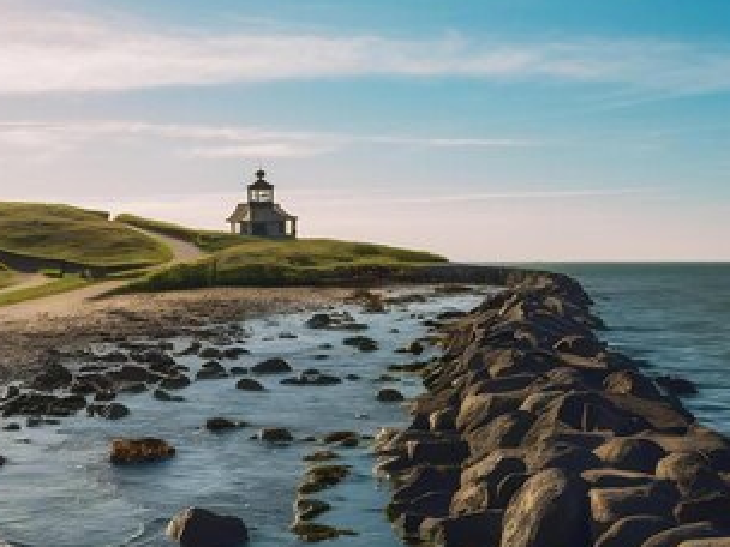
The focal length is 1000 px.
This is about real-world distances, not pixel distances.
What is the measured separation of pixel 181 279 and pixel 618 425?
54637 mm

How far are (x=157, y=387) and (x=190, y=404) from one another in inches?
122

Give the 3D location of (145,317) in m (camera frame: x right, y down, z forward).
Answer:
(-11.39, 2.32, 51.18)

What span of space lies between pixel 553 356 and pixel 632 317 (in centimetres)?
4649

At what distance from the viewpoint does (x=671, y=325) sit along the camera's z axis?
220 ft

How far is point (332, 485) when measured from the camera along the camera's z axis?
1850cm

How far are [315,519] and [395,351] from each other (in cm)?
2485

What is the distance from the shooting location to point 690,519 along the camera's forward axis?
1413 centimetres

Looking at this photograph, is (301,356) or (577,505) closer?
(577,505)

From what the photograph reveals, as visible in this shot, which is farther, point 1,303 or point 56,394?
point 1,303

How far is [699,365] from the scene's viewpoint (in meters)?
43.2

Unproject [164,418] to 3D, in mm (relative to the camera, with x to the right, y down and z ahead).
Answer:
(-5100, 3695, 25230)

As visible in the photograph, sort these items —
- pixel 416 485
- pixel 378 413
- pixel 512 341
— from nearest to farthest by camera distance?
pixel 416 485
pixel 378 413
pixel 512 341

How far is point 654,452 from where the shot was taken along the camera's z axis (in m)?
17.4

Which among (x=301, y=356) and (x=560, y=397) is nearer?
(x=560, y=397)

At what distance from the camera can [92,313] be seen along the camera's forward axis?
5152cm

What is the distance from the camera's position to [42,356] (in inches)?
1420

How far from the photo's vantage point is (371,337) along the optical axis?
153ft

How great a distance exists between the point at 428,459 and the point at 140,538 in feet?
22.0

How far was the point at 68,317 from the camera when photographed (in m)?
49.0

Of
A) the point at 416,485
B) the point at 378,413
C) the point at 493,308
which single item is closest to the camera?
the point at 416,485

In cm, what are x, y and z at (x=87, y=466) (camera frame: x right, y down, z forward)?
(-553, 386, 1969)

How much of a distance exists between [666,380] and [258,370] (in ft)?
44.8
